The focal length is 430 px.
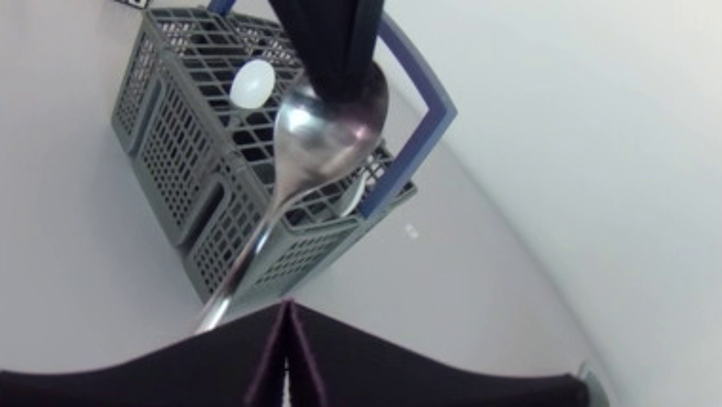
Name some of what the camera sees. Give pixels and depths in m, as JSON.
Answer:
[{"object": "spoon", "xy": [320, 135], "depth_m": 0.111}]

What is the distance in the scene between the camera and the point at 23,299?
8.29 inches

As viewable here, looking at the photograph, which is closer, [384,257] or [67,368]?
[67,368]

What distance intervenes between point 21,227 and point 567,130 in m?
0.728

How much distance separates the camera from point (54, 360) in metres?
0.204

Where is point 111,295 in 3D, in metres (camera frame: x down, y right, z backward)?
(0.065, -0.169, -0.256)

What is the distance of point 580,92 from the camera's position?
2.050 feet

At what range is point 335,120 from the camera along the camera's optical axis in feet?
0.359

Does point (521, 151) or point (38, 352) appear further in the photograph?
point (521, 151)

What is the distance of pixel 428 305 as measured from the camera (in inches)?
18.18

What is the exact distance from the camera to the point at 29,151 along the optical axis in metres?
0.271

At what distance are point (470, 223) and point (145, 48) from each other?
0.505m

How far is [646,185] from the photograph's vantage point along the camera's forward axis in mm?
594

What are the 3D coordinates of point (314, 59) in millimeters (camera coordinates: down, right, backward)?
(-35, -11, -100)

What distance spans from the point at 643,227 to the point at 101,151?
2.488 feet

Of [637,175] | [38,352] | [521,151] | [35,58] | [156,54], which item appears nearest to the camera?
[38,352]

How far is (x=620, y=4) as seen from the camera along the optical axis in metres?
0.545

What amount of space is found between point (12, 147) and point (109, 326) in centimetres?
17.3
